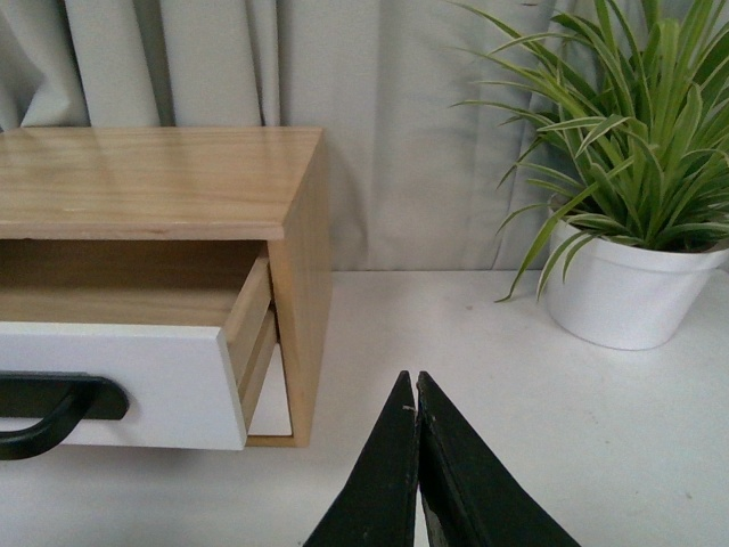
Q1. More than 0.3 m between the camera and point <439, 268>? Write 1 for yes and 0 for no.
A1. 1

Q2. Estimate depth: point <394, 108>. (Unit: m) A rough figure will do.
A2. 0.53 m.

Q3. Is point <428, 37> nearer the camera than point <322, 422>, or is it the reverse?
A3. Point <322, 422>.

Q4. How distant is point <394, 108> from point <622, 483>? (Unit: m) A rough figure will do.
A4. 0.44 m.

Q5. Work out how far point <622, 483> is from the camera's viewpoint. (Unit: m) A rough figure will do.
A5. 0.36 m.

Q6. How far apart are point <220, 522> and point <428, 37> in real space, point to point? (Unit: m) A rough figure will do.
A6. 0.51 m.

